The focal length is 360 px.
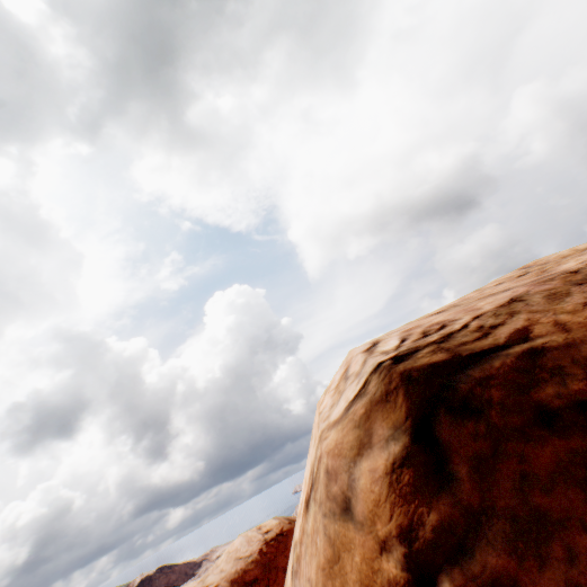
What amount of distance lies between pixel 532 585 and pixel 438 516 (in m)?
0.47

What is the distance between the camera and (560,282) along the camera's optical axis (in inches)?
173

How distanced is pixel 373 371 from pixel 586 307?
196cm

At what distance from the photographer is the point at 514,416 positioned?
96.2 inches

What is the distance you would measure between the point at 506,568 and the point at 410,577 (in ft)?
1.77

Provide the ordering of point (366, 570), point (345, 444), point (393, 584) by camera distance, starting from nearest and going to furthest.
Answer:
point (393, 584)
point (366, 570)
point (345, 444)

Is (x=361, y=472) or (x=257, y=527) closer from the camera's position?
(x=361, y=472)

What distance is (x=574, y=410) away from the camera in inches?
92.2

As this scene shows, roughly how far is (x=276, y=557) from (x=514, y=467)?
29875 mm

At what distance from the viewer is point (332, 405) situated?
149 inches

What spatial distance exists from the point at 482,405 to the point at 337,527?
1.42 metres

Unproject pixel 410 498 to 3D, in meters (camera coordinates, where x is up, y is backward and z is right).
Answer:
(-1.29, -2.46, 0.73)

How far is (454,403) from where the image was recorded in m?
2.62

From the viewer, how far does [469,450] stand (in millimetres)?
2439

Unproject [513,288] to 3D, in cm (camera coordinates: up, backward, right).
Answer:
(8, -506, 291)

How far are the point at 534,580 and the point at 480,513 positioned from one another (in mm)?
327

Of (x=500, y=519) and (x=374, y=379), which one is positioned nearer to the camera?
(x=500, y=519)

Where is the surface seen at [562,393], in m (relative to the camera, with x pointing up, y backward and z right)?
(-0.62, -2.45, 1.68)

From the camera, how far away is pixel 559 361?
2656 mm

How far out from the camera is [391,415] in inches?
110

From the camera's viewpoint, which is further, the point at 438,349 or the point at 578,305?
the point at 578,305

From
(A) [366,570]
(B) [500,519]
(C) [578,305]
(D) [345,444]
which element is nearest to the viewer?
(B) [500,519]

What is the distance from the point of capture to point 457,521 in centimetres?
227
